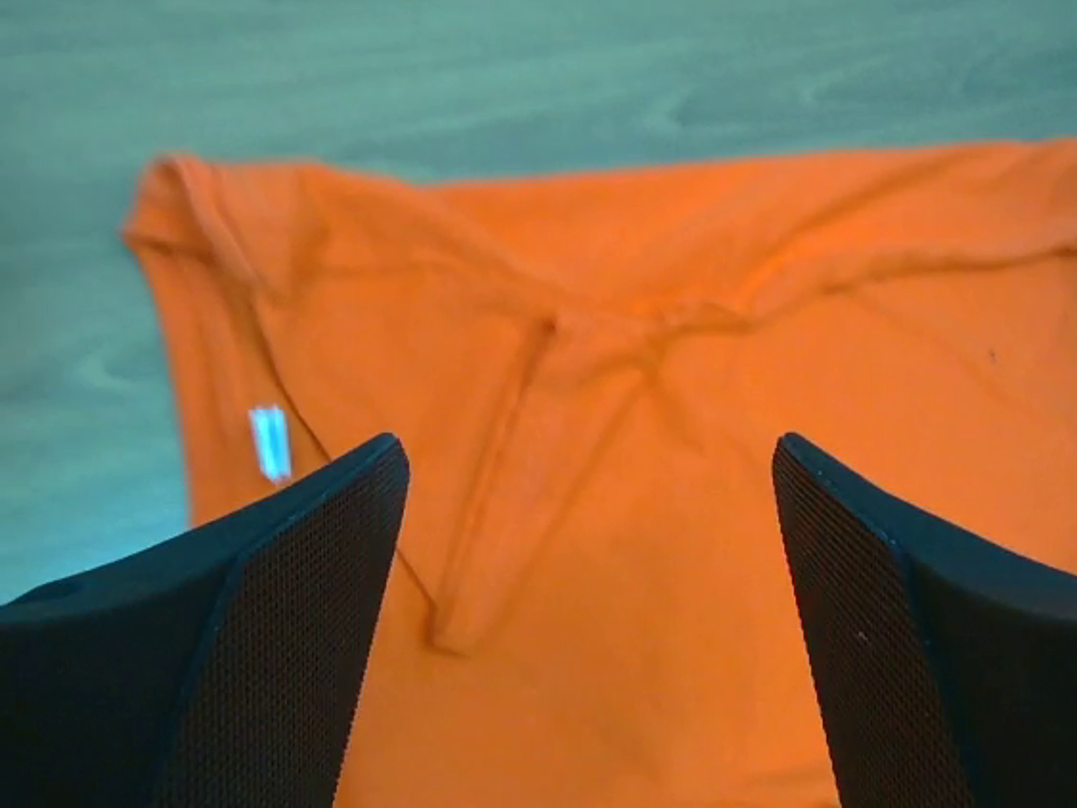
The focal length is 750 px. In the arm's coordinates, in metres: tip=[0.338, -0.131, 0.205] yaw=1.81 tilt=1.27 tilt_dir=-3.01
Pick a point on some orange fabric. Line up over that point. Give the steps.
Orange fabric: pixel (588, 349)
Where the gripper would land: (461, 546)
Gap right in the image: about 0.055 m
Gap up in the image: about 0.095 m
Image right, in the arm's axes = (cos(yaw), sin(yaw)) = (cos(1.81), sin(1.81)) = (-0.237, 0.972)
Image up, in the arm's axes = (-sin(yaw), cos(yaw)) = (-0.972, -0.237)
Move = gap right * image right + gap up * image up = 0.055 * (-0.237, 0.972) + 0.095 * (-0.972, -0.237) = (-0.105, 0.031) m
Goal = tip + move = (0.338, -0.131) + (-0.105, 0.031) = (0.233, -0.100) m
Distance to move = sqrt((-0.105)^2 + 0.031^2) = 0.109 m
Lined up to begin with (within 0.02 m)? 0.109 >= 0.02, so no
